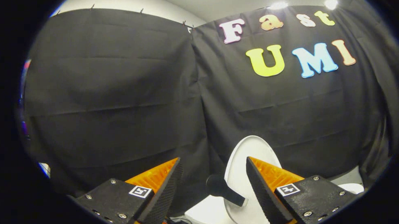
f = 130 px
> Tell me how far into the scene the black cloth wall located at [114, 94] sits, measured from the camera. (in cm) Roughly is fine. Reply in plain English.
Seen from the camera, the black cloth wall located at [114, 94] lies at a depth of 71cm.
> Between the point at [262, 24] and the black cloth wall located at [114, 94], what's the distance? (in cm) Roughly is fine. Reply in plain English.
The direct distance between the point at [262, 24] and the black cloth wall located at [114, 94] works out to 149cm.
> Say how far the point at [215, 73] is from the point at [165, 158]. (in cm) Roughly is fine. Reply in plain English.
The 3D distance between the point at [215, 73] and the point at [165, 158] comes to 89cm.
